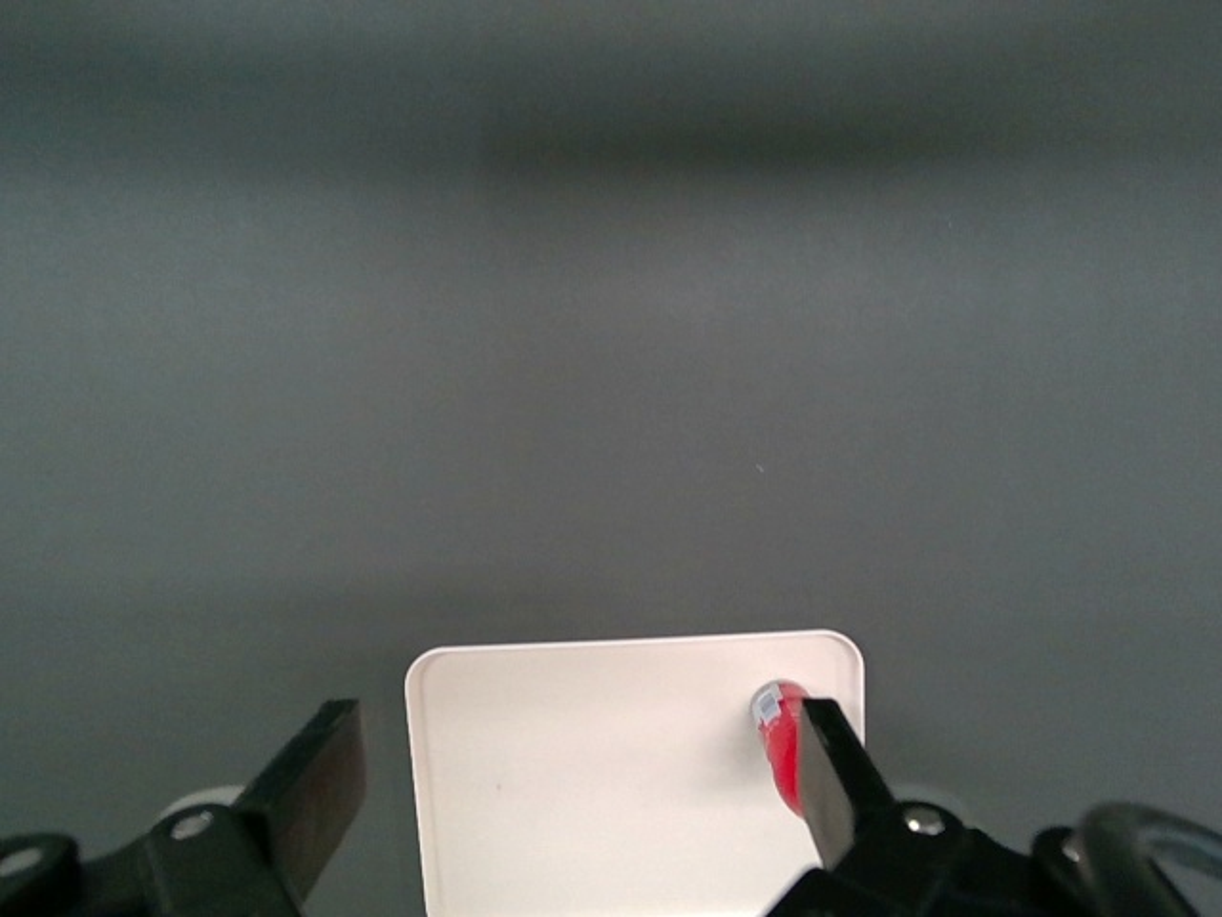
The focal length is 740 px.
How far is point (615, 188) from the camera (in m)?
0.576
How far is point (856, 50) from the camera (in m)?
0.566
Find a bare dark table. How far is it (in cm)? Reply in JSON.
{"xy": [611, 383], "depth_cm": 59.3}
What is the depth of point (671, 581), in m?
0.611
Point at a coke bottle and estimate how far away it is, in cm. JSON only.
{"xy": [783, 751], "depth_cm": 56.3}
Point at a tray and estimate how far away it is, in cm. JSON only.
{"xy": [575, 767], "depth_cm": 62.6}
